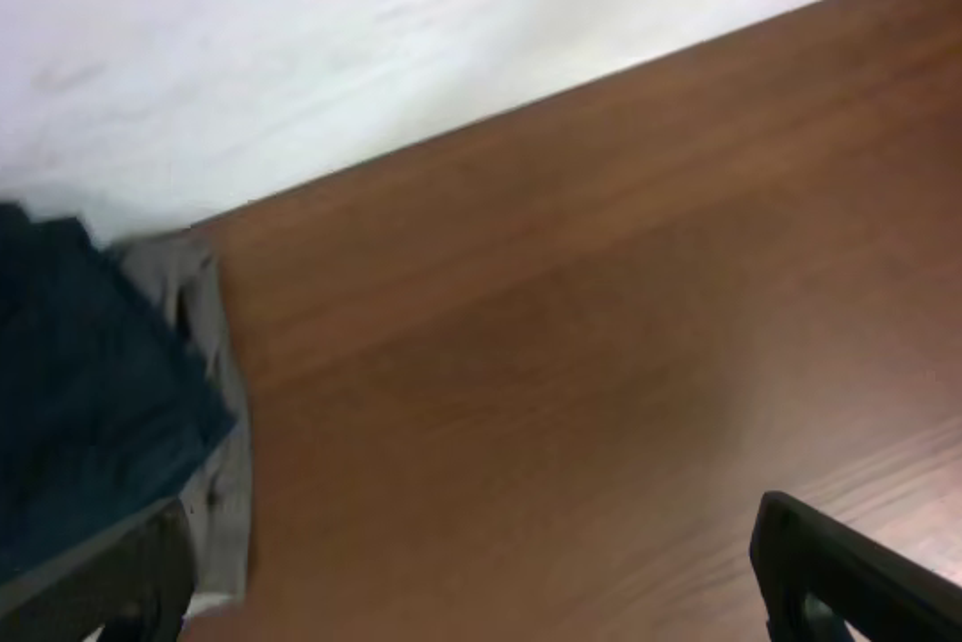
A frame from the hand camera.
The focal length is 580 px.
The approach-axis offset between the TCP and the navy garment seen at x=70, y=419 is 22 cm.
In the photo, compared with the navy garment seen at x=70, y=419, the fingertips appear lower.
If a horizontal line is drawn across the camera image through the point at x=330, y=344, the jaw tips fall below it.
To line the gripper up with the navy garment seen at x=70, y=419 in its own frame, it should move 25 cm left and 14 cm down.
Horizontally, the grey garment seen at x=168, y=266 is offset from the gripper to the left.
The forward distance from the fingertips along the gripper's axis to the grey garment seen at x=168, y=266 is 32 cm.
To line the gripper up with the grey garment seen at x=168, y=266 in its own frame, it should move 22 cm left and 7 cm down.
